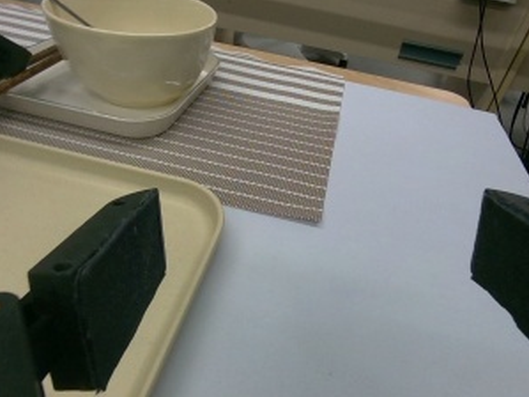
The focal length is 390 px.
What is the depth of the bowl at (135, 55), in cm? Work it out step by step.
True size ≈ 10.0 cm
Opposite edges: (54, 40), (207, 53)
Apparent size = √((207 - 54)² + (53 - 40)²) = 154 px
Depth = focal length · true size / apparent size = 390 · 10.0 / 154 = 25.3 cm
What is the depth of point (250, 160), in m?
0.266
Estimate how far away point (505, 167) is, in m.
0.311
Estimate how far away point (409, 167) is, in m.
0.290
